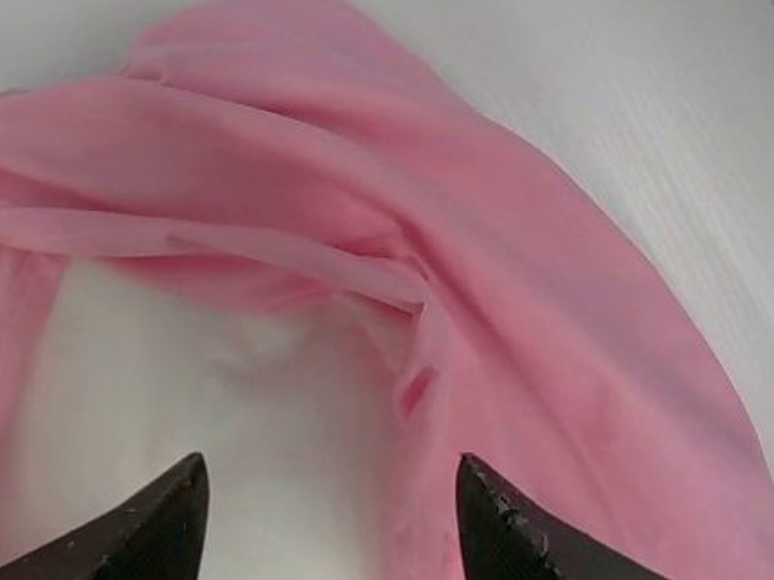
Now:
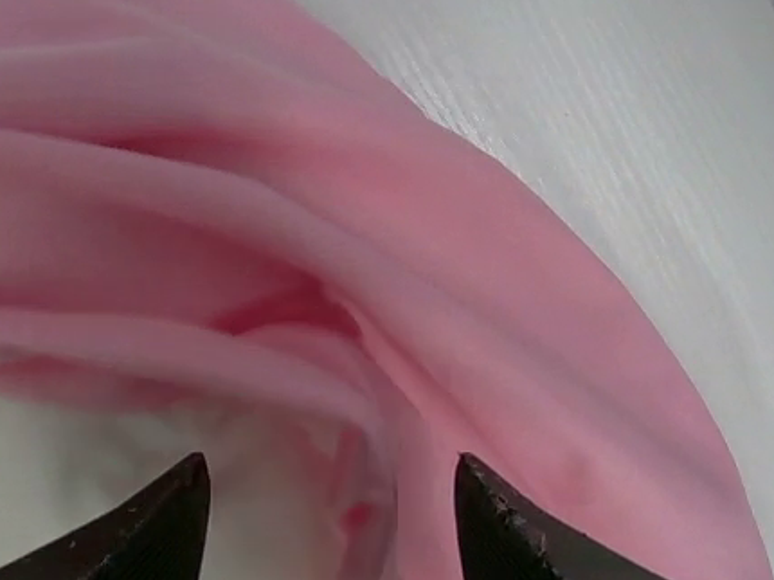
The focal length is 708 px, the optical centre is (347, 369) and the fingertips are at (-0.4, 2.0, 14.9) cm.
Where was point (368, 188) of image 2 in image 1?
[439, 161]
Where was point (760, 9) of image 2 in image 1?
out of view
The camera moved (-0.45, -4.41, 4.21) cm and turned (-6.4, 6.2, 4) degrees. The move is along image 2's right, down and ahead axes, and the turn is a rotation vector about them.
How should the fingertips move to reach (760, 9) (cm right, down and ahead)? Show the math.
In image 1: out of view, so can't triangulate
Depth: about 21.5 cm
Right of the camera: about 12.8 cm
Down from the camera: about -11.1 cm
Offset = (right, down, depth) - fingertips = (12.8, -11.1, 21.5) - (-0.4, 2.0, 14.9) = (13.2, -13.1, 6.6) cm
Between the fingers? no
